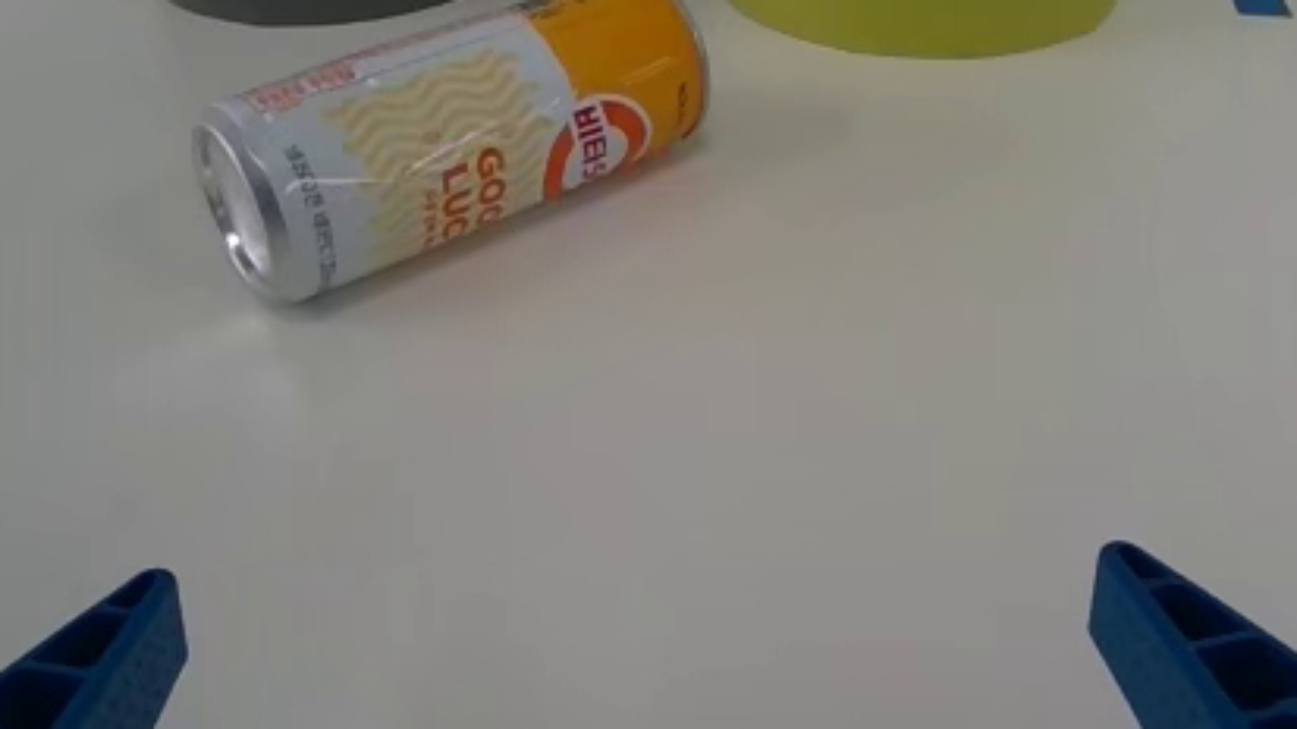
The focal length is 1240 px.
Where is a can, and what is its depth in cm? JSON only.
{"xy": [375, 158], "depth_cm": 29.6}
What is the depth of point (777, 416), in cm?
27.6
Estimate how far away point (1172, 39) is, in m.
0.433
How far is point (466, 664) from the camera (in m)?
0.222
